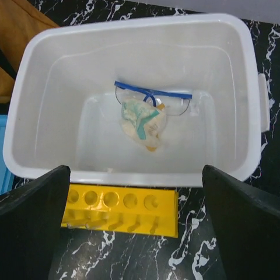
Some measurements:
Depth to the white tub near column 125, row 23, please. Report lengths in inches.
About 12.9 in.
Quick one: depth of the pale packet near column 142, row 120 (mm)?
About 414 mm.
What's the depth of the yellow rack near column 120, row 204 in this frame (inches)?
About 13.7 in.
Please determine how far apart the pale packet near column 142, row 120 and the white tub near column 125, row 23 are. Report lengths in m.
About 0.160 m.
